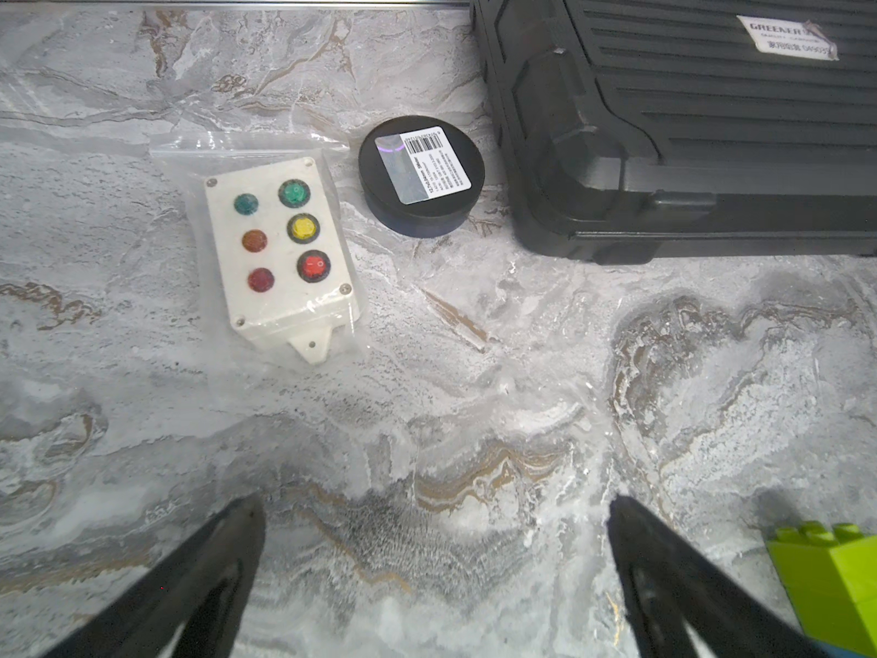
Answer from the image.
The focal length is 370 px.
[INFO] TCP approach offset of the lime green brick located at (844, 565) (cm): 3.5
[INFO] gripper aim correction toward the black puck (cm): left: 1.0 and up: 6.2
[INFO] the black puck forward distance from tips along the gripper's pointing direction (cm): 19.6
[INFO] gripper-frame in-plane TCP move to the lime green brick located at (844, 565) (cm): right: 18.1 and down: 8.0
